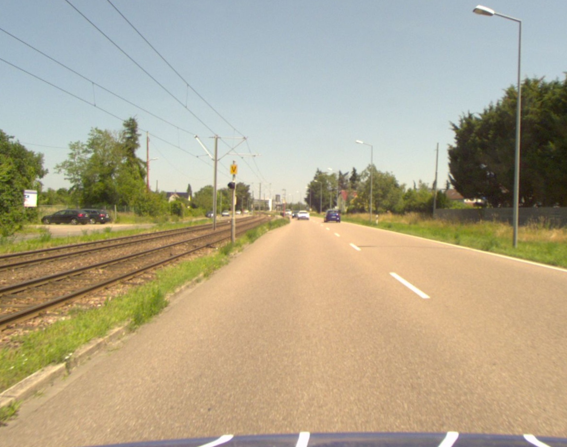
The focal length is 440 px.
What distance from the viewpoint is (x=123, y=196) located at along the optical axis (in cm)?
7053

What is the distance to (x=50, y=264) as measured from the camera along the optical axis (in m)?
13.3

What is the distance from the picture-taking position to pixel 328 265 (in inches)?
515

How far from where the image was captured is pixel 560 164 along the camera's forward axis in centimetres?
2512

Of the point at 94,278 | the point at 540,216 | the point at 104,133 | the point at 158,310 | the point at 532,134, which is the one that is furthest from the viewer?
the point at 104,133

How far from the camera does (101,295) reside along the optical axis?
8707 millimetres

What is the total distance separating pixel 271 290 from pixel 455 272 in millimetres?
5006

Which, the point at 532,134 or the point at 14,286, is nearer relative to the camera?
the point at 14,286

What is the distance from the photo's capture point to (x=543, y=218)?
3095cm

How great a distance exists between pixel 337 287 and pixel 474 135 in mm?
30153

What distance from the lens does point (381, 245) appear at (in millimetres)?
19722

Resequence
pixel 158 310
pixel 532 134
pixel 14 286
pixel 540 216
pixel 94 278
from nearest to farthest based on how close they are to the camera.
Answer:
pixel 158 310 → pixel 14 286 → pixel 94 278 → pixel 532 134 → pixel 540 216

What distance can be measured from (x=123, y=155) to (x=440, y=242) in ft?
199

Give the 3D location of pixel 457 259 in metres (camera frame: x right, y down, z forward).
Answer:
(5.62, 1.18, 13.81)

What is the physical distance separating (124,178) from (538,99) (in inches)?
2298

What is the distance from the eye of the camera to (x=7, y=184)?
2709 centimetres

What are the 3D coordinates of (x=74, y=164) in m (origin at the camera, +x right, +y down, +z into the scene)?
(-33.69, -9.66, 72.81)

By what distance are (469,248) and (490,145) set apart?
59.3ft

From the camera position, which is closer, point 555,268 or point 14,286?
point 14,286

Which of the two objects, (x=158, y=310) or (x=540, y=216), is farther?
(x=540, y=216)

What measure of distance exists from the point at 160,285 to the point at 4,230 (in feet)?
65.9

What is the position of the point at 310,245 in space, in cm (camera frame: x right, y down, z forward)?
(133, 101, 2055)

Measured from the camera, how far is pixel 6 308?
795cm
